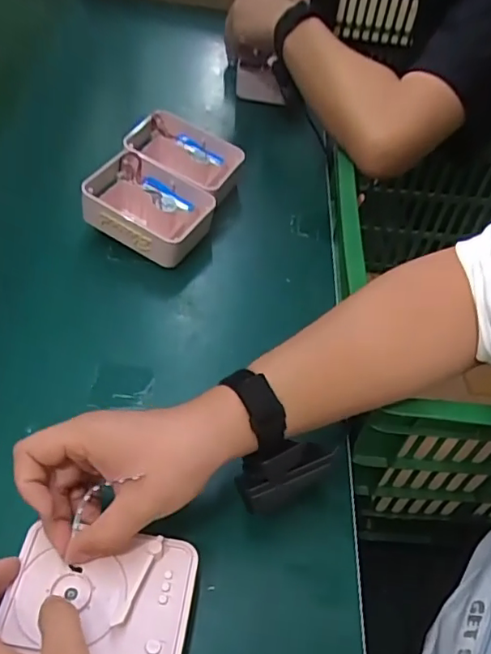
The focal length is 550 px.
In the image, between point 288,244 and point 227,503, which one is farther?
point 288,244

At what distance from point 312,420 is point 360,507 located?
25.1 cm

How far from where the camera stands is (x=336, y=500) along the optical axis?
44.4 centimetres

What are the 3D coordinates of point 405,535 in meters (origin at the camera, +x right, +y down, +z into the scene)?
(0.199, 0.262, 0.657)

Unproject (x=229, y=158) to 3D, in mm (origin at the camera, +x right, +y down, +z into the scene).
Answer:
(-22, -198, 738)

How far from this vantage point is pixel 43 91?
109.7 cm

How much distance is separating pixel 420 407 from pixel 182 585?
0.237 metres

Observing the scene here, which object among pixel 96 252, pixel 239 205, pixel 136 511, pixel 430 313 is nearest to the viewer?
pixel 136 511

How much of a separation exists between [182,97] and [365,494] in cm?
76.3

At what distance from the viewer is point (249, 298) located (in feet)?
2.056

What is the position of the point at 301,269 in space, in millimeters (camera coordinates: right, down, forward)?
(62, -59, 667)

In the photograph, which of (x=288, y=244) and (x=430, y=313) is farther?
(x=288, y=244)

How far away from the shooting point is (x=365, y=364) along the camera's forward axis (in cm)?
39.9

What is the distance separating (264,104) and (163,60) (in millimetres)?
226

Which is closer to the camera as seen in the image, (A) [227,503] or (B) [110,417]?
(B) [110,417]

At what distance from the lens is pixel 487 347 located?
1.403ft

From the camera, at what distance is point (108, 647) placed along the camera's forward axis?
0.320 metres

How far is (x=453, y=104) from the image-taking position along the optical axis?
665 mm

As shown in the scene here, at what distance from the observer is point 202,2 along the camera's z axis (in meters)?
1.102

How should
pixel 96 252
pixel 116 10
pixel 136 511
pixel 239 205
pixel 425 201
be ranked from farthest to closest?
pixel 116 10 → pixel 425 201 → pixel 239 205 → pixel 96 252 → pixel 136 511

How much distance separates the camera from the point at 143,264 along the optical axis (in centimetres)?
63.9

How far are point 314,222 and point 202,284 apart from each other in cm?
18.7
